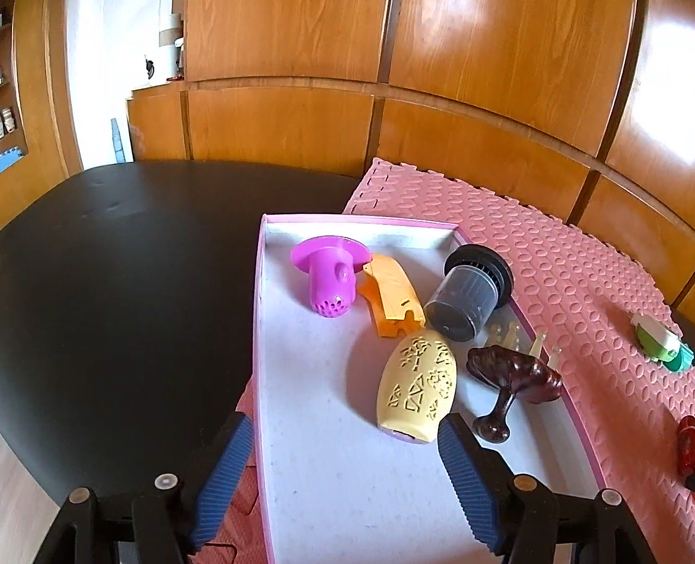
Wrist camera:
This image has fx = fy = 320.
**Question:** In terms of distance to the camera, which is greater: the yellow patterned oval case located at x=418, y=387 or the black table located at x=100, y=290?
**Answer:** My answer is the black table.

**Question:** How distant is the pink-rimmed white tray located at x=347, y=515 from the dark brown hair clip located at x=510, y=384 (cm)?
**Answer:** Roughly 11.1cm in a straight line.

**Question:** Let me check the distance from the purple strainer cup located at x=329, y=277 to the dark jar located at x=468, y=295. I need it in cm.
**Answer:** roughly 9.2cm

**Question:** So which is further, the spot at pixel x=224, y=270 or the dark jar located at x=468, y=295?
**Answer:** The spot at pixel x=224, y=270 lies farther out.

**Question:** Can you estimate how far the yellow patterned oval case located at x=418, y=387 is from the black table located at x=100, y=290 (cm)?
**Answer:** It comes to 32.5cm.

**Question:** How far is the spot at pixel x=354, y=104 away from the spot at pixel x=468, y=257 (cm)?
**Answer:** I'd say 37.6cm.

**Question:** Along the viewing direction, how far away is the pink-rimmed white tray located at x=347, y=515 (cm)?
**Answer:** I'd estimate 12.6cm.

**Question:** I'd like the distance from the camera to the spot at pixel x=468, y=257. I need it in cm.
**Answer:** Somewhere near 22.7cm.

